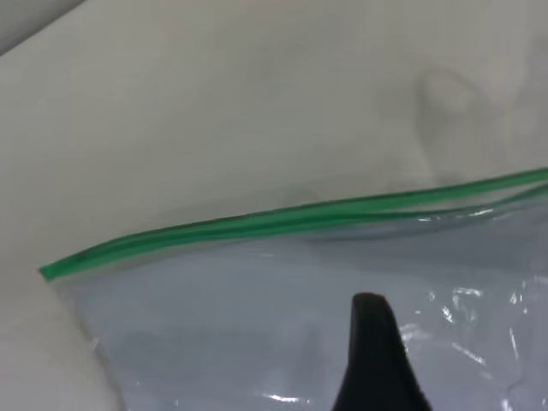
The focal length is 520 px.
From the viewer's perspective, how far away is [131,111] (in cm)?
36.9

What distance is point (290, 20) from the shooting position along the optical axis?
0.375 metres

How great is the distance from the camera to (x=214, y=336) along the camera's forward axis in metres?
0.335

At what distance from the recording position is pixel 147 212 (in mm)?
359

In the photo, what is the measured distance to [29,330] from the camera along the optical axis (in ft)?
1.119

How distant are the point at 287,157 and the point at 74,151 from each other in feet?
0.478

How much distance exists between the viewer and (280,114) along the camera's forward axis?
368mm

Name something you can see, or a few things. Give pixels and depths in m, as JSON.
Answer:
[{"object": "bag", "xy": [257, 342], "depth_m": 0.334}]

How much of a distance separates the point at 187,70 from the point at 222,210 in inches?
4.16

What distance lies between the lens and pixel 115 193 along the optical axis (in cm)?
36.0

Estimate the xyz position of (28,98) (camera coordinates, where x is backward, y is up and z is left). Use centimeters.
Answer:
(-36.9, 7.9, 17.5)

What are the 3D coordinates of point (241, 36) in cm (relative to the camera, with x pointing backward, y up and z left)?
(-37.6, 12.5, 2.7)

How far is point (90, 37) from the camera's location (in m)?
0.378

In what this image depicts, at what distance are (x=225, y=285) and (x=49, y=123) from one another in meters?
0.167

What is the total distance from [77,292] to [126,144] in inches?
4.13
